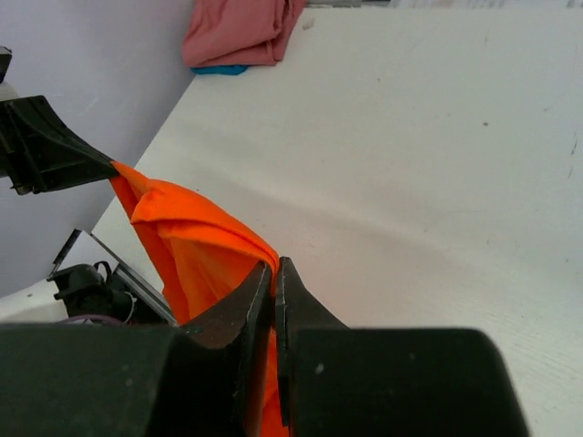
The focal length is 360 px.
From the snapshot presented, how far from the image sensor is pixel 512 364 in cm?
39.0

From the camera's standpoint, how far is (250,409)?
0.07m

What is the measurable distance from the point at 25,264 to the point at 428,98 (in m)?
0.92

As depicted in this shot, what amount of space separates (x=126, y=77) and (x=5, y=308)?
0.56 m

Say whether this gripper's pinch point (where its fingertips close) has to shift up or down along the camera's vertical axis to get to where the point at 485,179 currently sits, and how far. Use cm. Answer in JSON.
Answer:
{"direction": "up", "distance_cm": 7.6}

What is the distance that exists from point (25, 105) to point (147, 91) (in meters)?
0.55

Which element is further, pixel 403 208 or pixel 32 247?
pixel 32 247

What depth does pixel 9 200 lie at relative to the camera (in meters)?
0.75

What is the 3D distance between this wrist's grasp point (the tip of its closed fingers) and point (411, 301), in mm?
363

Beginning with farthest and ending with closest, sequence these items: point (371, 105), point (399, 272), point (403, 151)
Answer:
point (371, 105)
point (403, 151)
point (399, 272)

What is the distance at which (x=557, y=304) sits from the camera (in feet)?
1.28

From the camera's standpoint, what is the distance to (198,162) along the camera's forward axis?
0.78 m

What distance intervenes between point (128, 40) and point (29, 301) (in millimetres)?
602

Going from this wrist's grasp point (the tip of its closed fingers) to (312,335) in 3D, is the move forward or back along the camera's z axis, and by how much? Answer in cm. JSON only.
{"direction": "back", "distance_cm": 11.7}

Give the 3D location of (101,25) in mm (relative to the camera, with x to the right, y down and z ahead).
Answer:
(-409, -428, 758)

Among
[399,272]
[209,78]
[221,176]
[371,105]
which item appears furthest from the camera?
[209,78]

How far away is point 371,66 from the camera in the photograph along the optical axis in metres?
0.65

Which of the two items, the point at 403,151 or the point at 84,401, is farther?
the point at 403,151

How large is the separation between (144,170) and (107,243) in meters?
0.19

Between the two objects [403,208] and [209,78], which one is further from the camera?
[209,78]

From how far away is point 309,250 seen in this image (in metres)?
0.56

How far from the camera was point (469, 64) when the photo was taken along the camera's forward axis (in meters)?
0.56

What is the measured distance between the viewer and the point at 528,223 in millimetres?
435

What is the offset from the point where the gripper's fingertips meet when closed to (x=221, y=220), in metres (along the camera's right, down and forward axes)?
(-0.031, -0.018, 0.039)

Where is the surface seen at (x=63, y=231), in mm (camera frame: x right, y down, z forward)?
(-554, 19, 857)

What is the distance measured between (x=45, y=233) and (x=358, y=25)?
83.5 centimetres

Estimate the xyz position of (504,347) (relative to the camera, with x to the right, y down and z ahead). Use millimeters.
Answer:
(240, 140, 399)
